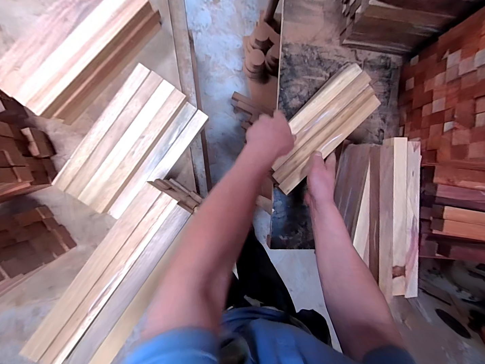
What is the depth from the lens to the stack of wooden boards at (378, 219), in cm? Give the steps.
Opposite edges: (391, 138), (388, 301)
Real span parallel to the image plane ≈ 38.7 cm
Span in the image = √((391 - 388)² + (301 - 138)²) = 163 px
Focal length ≈ 220 px
Distance = focal length · real span / span in the image = 220 · 38.7 / 163 = 52.2 cm
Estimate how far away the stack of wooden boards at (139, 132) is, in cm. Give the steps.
Opposite edges: (177, 88), (90, 206)
Real span parallel to the image plane ≈ 35.1 cm
Span in the image = √((177 - 90)² + (206 - 88)²) = 147 px
Distance = focal length · real span / span in the image = 220 · 35.1 / 147 = 52.5 cm
